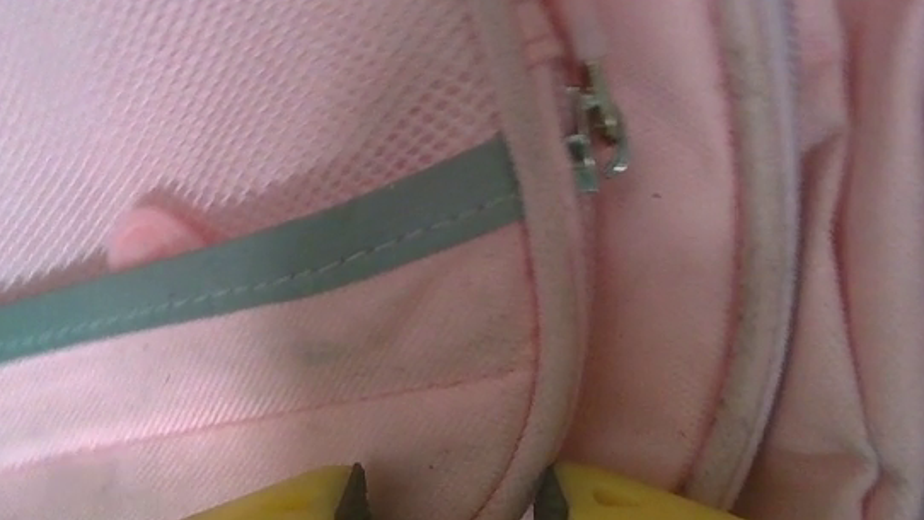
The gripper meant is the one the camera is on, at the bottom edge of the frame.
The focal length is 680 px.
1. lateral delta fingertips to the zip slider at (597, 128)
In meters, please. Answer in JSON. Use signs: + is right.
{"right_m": 0.020}
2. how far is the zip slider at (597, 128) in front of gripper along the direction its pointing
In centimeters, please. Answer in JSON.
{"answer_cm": 2.1}
